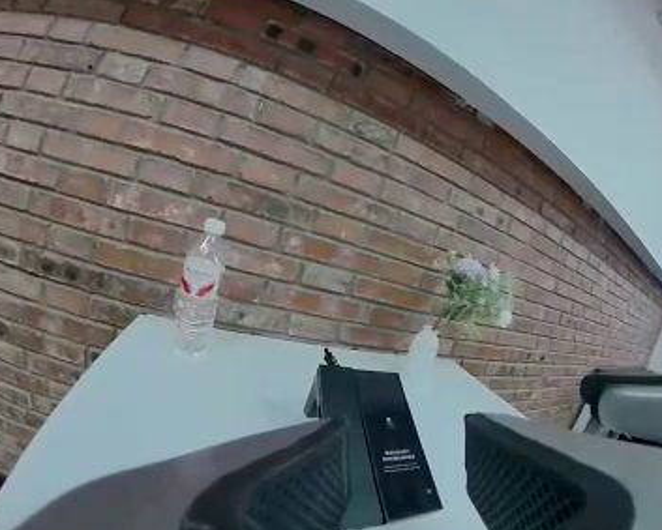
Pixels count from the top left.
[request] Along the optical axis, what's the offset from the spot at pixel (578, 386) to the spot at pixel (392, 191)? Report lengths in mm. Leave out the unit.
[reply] -417
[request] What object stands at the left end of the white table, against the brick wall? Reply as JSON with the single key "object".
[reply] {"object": "plastic water bottle"}
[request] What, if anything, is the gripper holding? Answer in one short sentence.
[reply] The gripper isn't holding anything.
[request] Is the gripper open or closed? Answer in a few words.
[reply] It is open.
